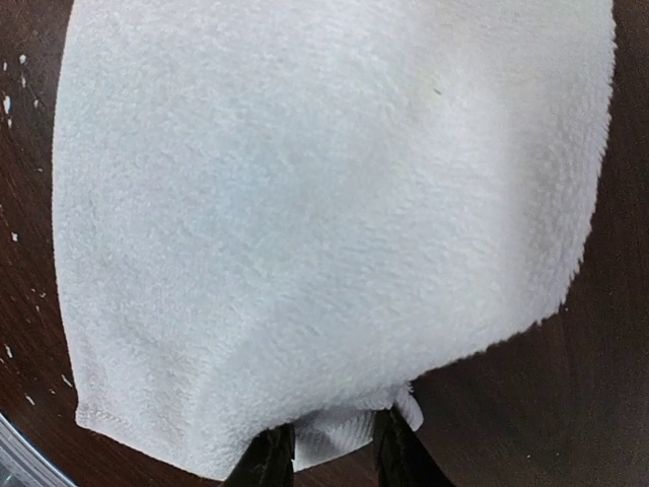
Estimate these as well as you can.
The gap from the gripper tips to the towel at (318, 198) is around 67mm.
